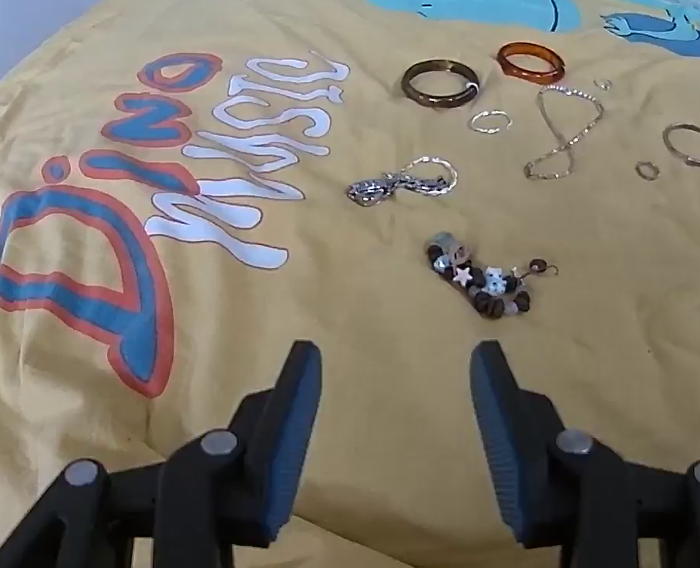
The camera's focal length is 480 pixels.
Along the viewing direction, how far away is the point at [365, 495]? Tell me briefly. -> I'd say 20.4cm.
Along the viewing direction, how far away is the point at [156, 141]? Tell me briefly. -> I'd say 37.7cm.
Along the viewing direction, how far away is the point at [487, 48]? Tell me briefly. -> I'd say 45.6cm.
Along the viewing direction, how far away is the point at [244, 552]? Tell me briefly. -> I'd say 17.9cm.
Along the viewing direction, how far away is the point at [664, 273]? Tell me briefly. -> I'd say 27.0cm.
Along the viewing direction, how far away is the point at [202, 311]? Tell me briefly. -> I'd say 26.8cm.
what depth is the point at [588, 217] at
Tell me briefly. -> Close to 30.6cm.
